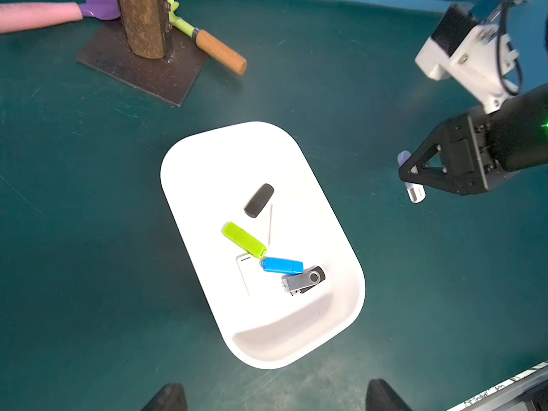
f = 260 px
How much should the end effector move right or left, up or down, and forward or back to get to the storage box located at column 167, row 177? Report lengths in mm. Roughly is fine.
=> left by 110 mm; up by 13 mm; forward by 188 mm
